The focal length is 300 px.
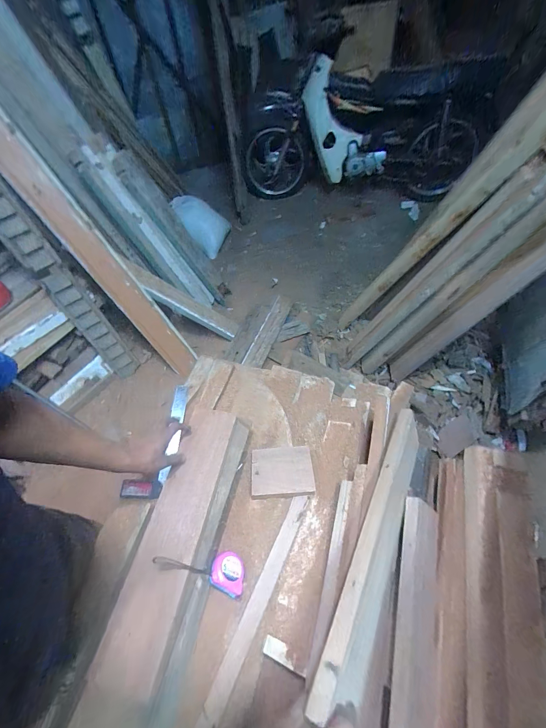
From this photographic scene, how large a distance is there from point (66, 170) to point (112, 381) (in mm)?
1027

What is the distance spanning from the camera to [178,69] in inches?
67.97

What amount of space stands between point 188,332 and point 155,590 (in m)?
1.342

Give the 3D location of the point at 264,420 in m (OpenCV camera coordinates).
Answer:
(-0.026, 0.158, 0.826)

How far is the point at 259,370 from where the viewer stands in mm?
952

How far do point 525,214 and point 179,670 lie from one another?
129.6cm

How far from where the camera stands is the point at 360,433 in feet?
2.554

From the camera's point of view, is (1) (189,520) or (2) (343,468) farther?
(2) (343,468)

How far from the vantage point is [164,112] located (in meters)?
2.137

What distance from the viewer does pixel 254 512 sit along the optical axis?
26.93 inches

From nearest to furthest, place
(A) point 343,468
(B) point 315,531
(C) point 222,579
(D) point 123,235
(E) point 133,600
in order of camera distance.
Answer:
1. (E) point 133,600
2. (C) point 222,579
3. (B) point 315,531
4. (A) point 343,468
5. (D) point 123,235

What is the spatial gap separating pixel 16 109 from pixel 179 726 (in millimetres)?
2003

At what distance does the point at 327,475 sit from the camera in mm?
721

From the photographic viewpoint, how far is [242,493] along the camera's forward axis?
27.88 inches

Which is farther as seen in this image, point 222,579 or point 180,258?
point 180,258

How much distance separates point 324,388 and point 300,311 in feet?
3.388

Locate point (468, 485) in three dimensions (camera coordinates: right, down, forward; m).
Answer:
(0.410, 0.257, 0.643)

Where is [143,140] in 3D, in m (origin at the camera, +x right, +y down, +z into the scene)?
(-0.972, -1.661, 2.191)

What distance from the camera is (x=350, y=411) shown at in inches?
32.92

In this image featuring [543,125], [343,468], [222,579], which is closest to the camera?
[222,579]

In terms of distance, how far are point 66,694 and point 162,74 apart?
270.4 centimetres

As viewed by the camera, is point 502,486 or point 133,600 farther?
point 502,486

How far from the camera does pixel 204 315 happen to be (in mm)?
1652
